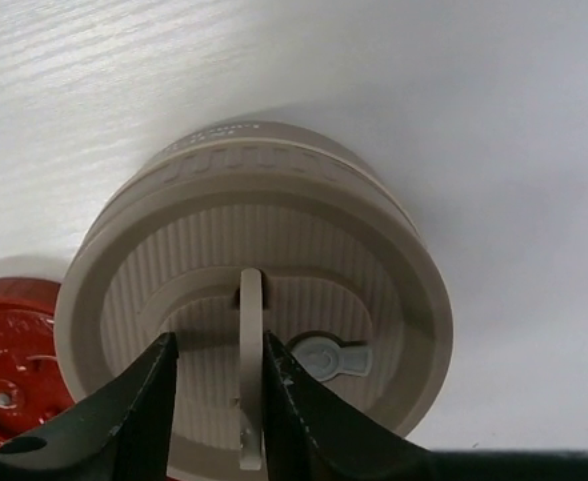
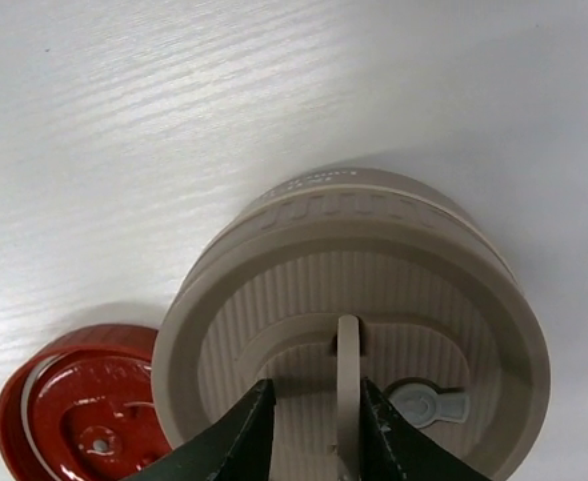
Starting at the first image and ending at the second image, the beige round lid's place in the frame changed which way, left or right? right
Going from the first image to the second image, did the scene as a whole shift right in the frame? yes
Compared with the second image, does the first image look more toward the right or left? right
